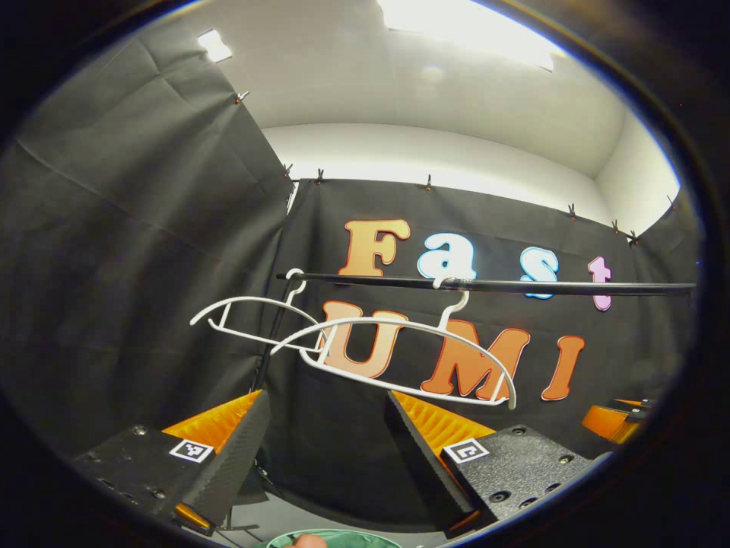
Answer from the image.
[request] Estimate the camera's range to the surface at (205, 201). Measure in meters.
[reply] Close to 0.611 m.
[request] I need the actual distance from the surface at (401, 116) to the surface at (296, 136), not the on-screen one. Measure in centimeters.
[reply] Roughly 111.8 cm.
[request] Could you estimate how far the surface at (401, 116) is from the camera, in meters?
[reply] The camera is 1.900 m from the surface at (401, 116).
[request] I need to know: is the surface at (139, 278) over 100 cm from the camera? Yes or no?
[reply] No.
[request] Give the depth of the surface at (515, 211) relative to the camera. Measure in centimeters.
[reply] Somewhere near 90.9 cm.
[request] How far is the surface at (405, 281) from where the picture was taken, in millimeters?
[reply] I'd say 375 mm.
